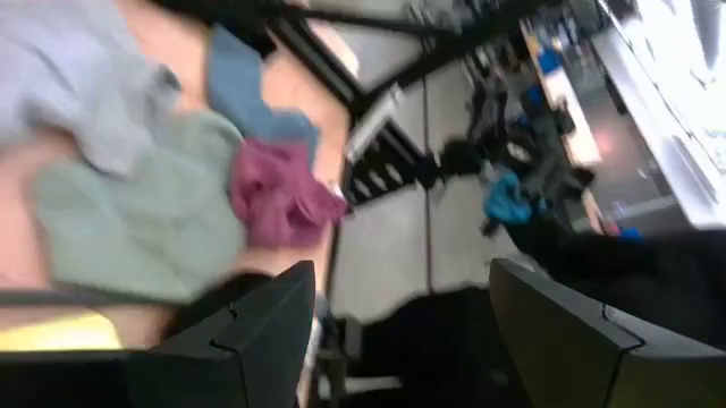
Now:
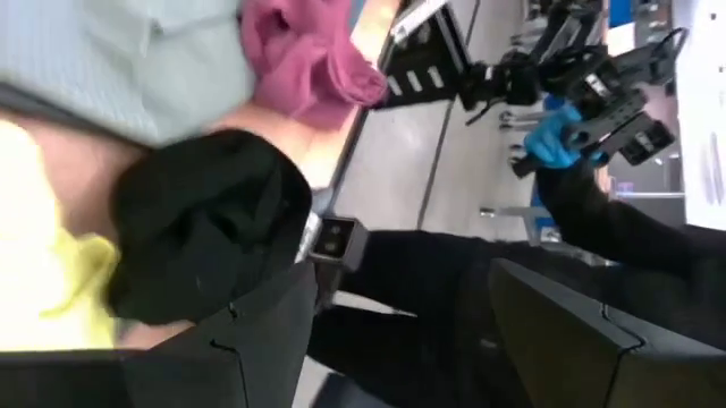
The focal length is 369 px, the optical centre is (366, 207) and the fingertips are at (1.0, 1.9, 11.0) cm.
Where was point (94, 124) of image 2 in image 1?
[146, 298]
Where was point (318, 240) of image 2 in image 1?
[322, 341]
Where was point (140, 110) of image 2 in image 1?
[173, 279]
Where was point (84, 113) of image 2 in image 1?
[139, 293]
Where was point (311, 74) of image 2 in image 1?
[286, 213]
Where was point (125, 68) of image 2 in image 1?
[159, 254]
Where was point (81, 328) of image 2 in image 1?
out of view
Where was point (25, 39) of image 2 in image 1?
[98, 257]
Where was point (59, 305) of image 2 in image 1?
out of view
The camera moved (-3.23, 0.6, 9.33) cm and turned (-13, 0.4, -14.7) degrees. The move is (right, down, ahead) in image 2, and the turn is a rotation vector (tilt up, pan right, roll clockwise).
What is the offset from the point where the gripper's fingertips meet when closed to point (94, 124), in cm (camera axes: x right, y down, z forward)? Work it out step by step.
Same point in image 1: (146, 298)
Lens distortion: small
Corrected for the turn = (146, 298) rotated by (13, -0.4, 14.7) degrees = (140, 156)
Disparity in x = 140 - 94 = 46 px
Pixels from centre = 140 - 366 = -226 px
Depth = (focal length * move right - pixels from centre * move ahead) / disparity = (369 * (-3.23) - (-226) * 9.33) / 46 = (-1191.87 - (-2108.58)) / 46 = 916.71 / 46 = 19.9 cm
Right of the camera ≈ -14.8 cm
Down from the camera ≈ -4.6 cm
Offset = (right, down, depth) - fingertips = (-14.8, -4.6, 19.9) - (1.0, 1.9, 11.0) = (-15.8, -6.5, 8.9) cm
Between the fingers? no
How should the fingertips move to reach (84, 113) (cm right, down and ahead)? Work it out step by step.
Same point in image 1: (139, 293)
Lens distortion: small
Corrected for the turn = (139, 293) rotated by (13, -0.4, 14.7) degrees = (134, 149)
Disparity in x = 134 - 84 = 50 px
Pixels from centre = 134 - 366 = -232 px
Depth = (focal length * move right - pixels from centre * move ahead) / disparity = (369 * (-3.23) - (-232) * 9.33) / 50 = (-1191.87 - (-2164.56)) / 50 = 972.69 / 50 = 19.5 cm
Right of the camera ≈ -15.2 cm
Down from the camera ≈ -5.0 cm
Offset = (right, down, depth) - fingertips = (-15.2, -5.0, 19.5) - (1.0, 1.9, 11.0) = (-16.2, -6.9, 8.5) cm
Between the fingers? no
